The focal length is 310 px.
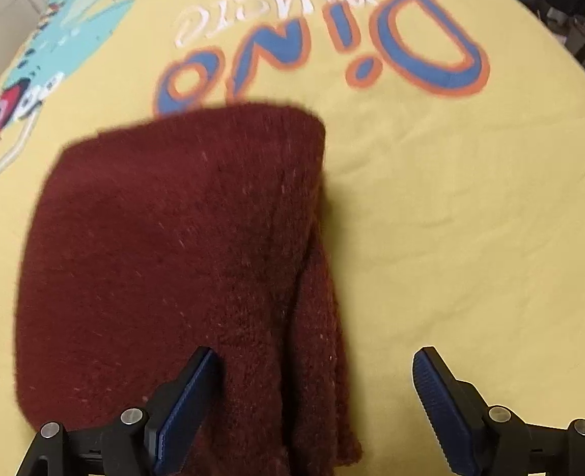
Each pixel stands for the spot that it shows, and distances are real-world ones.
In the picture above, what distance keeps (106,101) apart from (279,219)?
1.080 feet

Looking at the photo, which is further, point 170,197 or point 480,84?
point 480,84

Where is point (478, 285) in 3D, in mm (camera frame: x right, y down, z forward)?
(124, 30, 183)

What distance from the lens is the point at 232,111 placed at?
177mm

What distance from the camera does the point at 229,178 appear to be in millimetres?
156

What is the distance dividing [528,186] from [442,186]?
80 millimetres

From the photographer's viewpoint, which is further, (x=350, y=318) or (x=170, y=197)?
(x=350, y=318)

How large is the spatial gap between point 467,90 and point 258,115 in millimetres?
200

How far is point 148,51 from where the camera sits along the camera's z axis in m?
0.343

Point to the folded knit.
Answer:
[183,285]

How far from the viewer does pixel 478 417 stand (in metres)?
0.061

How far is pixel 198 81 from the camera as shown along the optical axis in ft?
0.949

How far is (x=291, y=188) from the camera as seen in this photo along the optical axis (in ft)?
0.510

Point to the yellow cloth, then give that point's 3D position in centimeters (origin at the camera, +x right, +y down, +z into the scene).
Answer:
[478,249], at (12.8, 0.6, 19.0)

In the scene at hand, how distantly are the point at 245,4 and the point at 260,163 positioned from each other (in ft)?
1.121

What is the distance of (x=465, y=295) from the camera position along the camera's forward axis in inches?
7.21

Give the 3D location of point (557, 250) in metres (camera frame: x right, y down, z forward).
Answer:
(0.202, 0.004, 0.178)

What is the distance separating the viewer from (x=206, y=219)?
5.95 inches

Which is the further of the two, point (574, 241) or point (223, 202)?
point (574, 241)
